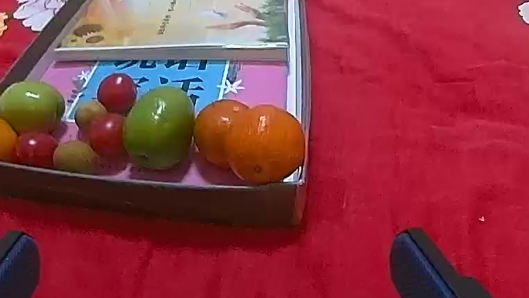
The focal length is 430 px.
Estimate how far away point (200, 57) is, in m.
0.34
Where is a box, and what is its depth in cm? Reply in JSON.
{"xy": [216, 195], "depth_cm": 21.3}
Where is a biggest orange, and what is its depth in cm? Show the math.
Position in the image: (266, 145)
Endpoints: (226, 144), (305, 144)
Apparent size = 305 − 226 = 79 px
Actual size ≈ 3.9 cm
Distance from the camera = focal length × actual size ÷ apparent size = 430 × 3.9 ÷ 79 = 21.2 cm
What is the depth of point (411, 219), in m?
0.21
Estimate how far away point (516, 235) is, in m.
0.19
